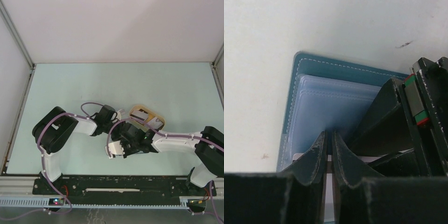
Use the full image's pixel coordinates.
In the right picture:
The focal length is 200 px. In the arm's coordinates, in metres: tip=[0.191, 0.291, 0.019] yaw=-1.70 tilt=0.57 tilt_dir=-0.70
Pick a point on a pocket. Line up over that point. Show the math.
Pocket: pixel (337, 103)
Going straight down, the gripper lands at: (325, 128)
Error right in the picture ≈ 0.009 m
Error up in the picture ≈ 0.021 m
Picture right, in the arm's axes = (cos(yaw), sin(yaw)) = (cos(-1.70), sin(-1.70)) = (-0.129, -0.992)
Picture up, in the arm's axes = (-sin(yaw), cos(yaw)) = (0.992, -0.129)
Move = error right · picture right + error up · picture up = 0.009 · (-0.129, -0.992) + 0.021 · (0.992, -0.129) = (0.020, -0.012) m
Target = tip + move = (0.191, 0.291) + (0.020, -0.012) = (0.211, 0.279) m
Distance to move = √(0.020² + (-0.012)²) = 0.023 m
Already lined up (within 0.02 m)? 0.023 ≥ 0.02, so no
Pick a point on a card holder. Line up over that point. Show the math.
Card holder: pixel (318, 93)
Going straight down, the gripper lands at: (325, 128)
Error right in the picture ≈ -0.006 m
Error up in the picture ≈ 0.030 m
Picture right, in the arm's axes = (cos(yaw), sin(yaw)) = (cos(-1.70), sin(-1.70)) = (-0.129, -0.992)
Picture up, in the arm's axes = (-sin(yaw), cos(yaw)) = (0.992, -0.129)
Move = error right · picture right + error up · picture up = -0.006 · (-0.129, -0.992) + 0.030 · (0.992, -0.129) = (0.031, 0.002) m
Target = tip + move = (0.191, 0.291) + (0.031, 0.002) = (0.222, 0.293) m
Distance to move = √(0.031² + 0.002²) = 0.031 m
Already lined up (within 0.02 m)? 0.031 ≥ 0.02, so no
